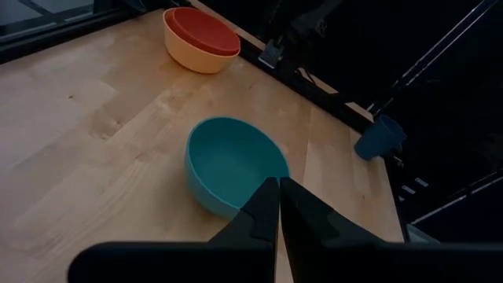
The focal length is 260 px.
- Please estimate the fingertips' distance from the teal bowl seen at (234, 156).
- 28.5 cm
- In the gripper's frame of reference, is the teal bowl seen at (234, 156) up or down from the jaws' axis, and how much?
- down: 9.7 cm
